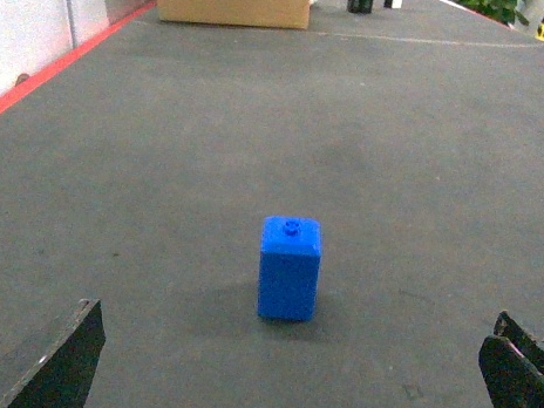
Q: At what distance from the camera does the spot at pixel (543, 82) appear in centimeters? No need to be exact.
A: 108 centimetres, roughly.
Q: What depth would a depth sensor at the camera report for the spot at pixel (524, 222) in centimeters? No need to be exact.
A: Around 55 centimetres.
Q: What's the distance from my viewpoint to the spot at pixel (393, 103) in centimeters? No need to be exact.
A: Roughly 89 centimetres from the viewpoint.
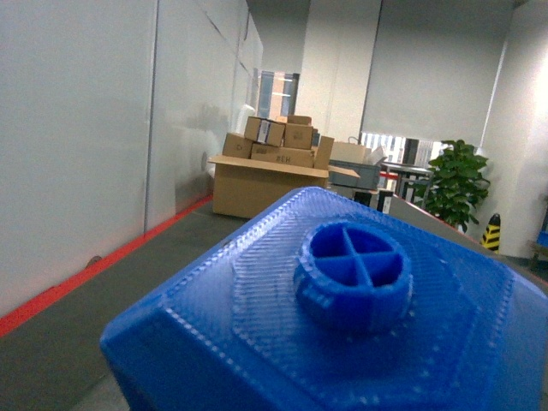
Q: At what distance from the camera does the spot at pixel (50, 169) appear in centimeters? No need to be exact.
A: 68 centimetres, roughly.
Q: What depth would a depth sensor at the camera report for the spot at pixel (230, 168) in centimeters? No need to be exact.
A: Around 143 centimetres.
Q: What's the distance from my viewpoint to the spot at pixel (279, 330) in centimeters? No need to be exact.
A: Roughly 7 centimetres from the viewpoint.
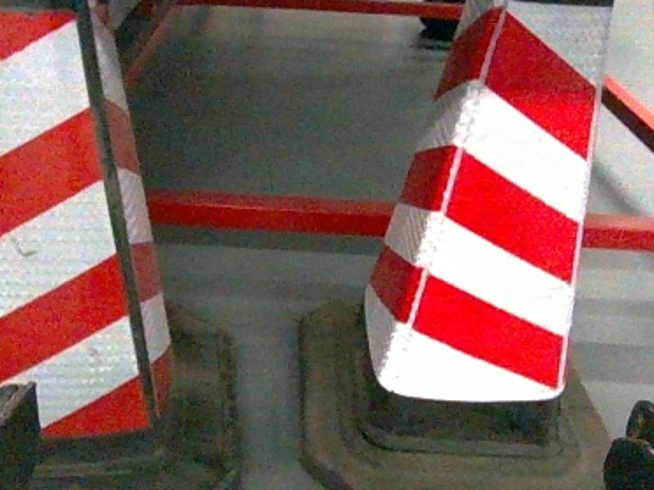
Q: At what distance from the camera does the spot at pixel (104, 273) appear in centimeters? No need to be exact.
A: 61 centimetres, roughly.
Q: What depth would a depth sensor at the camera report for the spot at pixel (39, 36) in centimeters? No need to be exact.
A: Around 52 centimetres.
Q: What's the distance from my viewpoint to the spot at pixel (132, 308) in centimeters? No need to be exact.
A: Roughly 63 centimetres from the viewpoint.
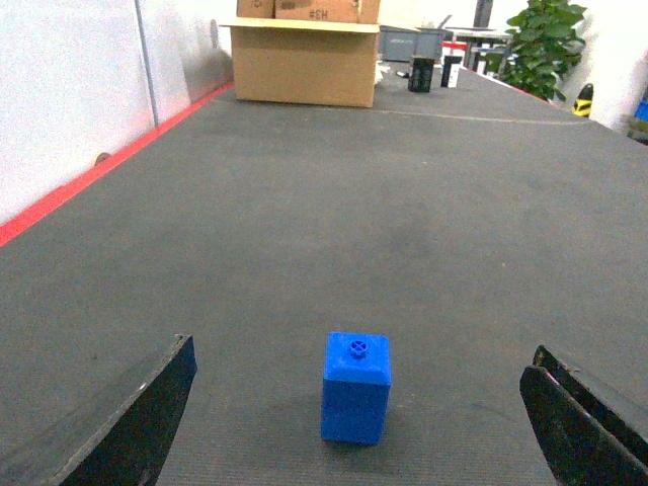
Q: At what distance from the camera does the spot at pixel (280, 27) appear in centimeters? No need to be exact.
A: 117 centimetres, roughly.
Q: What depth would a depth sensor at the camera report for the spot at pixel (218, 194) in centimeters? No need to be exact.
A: Around 70 centimetres.
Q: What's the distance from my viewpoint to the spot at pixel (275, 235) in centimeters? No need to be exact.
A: Roughly 59 centimetres from the viewpoint.
